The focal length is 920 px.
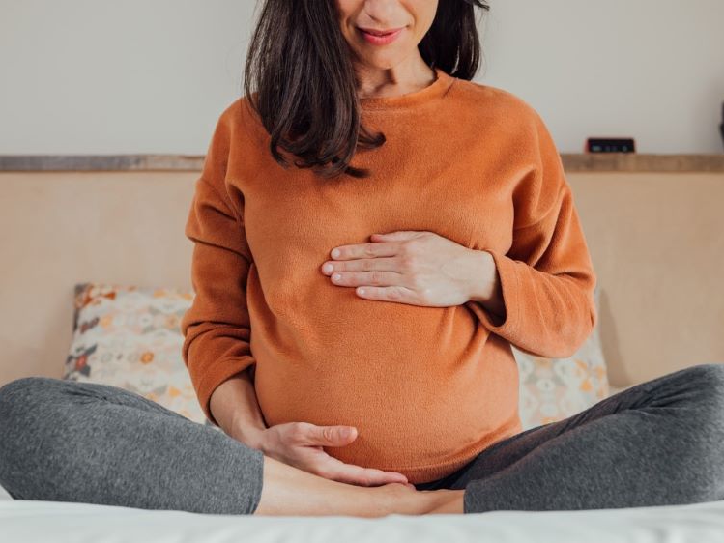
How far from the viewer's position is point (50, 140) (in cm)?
253

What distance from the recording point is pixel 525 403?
202 cm

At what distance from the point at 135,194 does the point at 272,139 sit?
1.34 metres

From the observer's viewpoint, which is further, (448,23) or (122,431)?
(448,23)

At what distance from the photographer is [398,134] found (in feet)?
3.92

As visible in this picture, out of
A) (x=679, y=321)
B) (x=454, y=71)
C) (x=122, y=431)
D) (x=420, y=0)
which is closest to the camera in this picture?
(x=122, y=431)

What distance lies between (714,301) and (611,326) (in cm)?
28

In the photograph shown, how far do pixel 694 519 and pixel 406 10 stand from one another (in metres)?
0.72

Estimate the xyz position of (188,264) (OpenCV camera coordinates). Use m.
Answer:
(-0.46, -0.02, 2.44)

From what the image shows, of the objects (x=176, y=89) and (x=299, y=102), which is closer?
(x=299, y=102)

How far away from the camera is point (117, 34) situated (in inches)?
101

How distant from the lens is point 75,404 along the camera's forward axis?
0.93 metres

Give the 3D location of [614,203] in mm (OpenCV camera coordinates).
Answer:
(677, -183, 2456)

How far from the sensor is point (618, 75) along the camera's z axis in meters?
2.56

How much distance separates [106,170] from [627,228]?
1.40 meters

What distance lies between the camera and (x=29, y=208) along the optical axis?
96.0 inches

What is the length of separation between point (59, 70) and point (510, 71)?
1255 millimetres

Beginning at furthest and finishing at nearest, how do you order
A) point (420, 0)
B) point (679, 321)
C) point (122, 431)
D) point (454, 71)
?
point (679, 321) → point (454, 71) → point (420, 0) → point (122, 431)

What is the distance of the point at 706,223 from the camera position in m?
2.45

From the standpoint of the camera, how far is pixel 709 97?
2.55 m

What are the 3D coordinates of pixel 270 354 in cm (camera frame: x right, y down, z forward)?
(-12, 10, 115)

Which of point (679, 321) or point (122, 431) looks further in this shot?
point (679, 321)

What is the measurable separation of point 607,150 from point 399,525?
1.94 m
